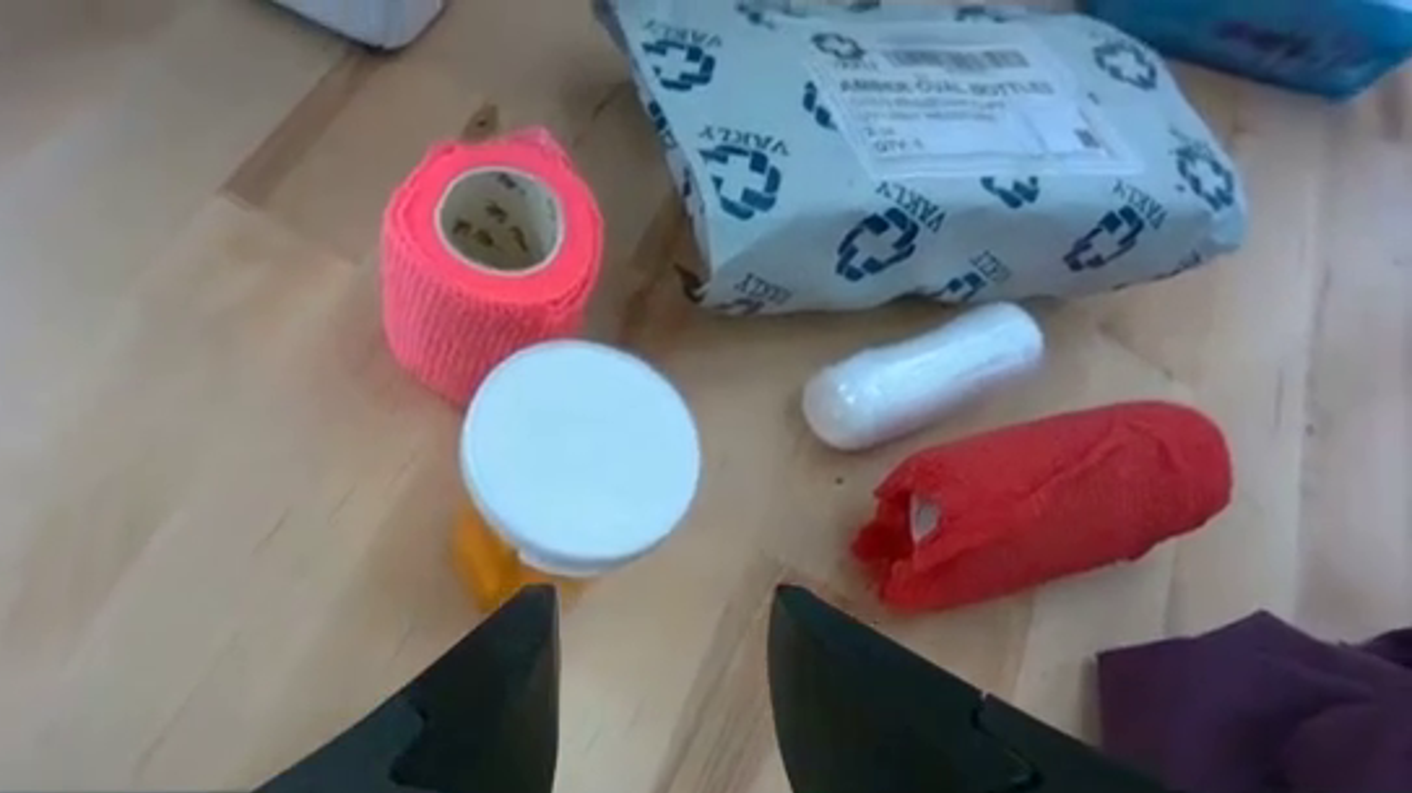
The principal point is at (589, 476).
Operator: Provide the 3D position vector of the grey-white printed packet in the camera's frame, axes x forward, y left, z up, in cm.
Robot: 24.3, -9.6, 9.7
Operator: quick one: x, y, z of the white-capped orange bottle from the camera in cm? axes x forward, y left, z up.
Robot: 15.7, 0.2, 0.4
